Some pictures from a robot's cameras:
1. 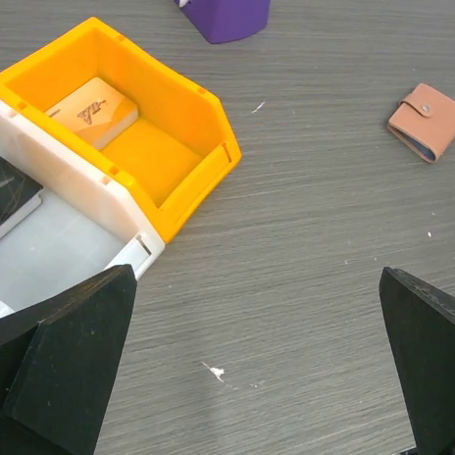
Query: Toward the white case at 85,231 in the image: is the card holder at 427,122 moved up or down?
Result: down
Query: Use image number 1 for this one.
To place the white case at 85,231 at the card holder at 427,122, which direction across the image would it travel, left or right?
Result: right
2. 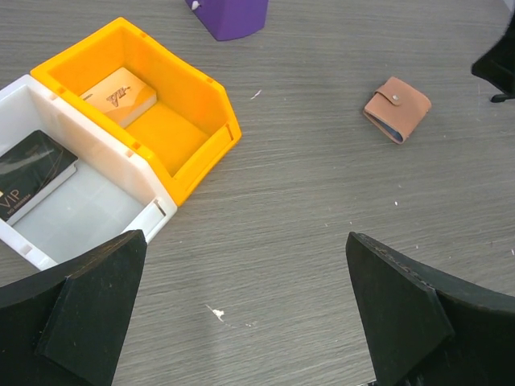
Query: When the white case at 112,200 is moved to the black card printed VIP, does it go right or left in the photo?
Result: left
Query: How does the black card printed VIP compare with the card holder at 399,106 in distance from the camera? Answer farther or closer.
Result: closer
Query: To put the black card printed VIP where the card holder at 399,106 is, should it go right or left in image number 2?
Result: right
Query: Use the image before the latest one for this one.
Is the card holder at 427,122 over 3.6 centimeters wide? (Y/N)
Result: Y
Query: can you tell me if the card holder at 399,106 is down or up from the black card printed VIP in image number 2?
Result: up
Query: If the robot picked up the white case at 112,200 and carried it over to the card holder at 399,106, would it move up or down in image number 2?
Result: up
